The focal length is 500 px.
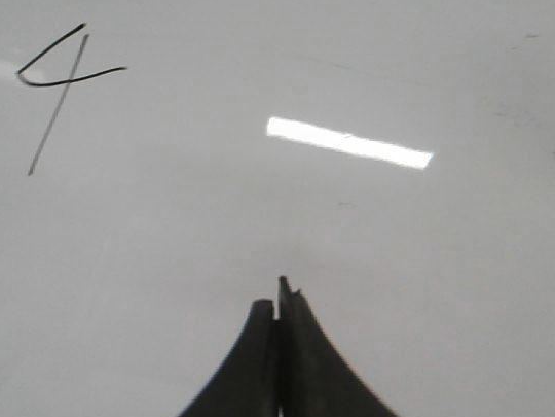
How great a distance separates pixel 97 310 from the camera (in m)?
0.399

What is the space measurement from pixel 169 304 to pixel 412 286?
0.188 meters

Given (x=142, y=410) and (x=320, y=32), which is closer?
(x=320, y=32)

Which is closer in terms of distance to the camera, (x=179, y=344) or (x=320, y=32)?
(x=320, y=32)

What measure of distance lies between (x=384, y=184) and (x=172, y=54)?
0.188m

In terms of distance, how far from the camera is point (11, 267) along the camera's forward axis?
0.399 meters

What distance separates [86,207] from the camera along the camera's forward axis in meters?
0.392

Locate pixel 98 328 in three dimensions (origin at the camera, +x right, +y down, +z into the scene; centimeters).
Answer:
(-14.1, 9.4, 40.0)

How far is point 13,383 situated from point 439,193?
1.191ft

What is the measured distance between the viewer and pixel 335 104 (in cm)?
37.6

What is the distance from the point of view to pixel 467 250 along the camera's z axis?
0.381 meters

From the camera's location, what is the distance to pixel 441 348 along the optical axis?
389 mm

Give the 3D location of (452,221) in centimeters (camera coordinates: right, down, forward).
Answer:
(13.0, 1.0, 38.0)

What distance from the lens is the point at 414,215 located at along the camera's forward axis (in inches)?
14.99

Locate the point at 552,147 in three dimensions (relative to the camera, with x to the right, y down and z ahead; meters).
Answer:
(0.199, -0.044, 0.370)

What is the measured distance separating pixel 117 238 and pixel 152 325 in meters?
0.074

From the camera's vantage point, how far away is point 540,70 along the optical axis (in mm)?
365

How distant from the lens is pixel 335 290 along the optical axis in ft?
1.277

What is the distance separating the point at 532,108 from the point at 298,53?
17.4 cm
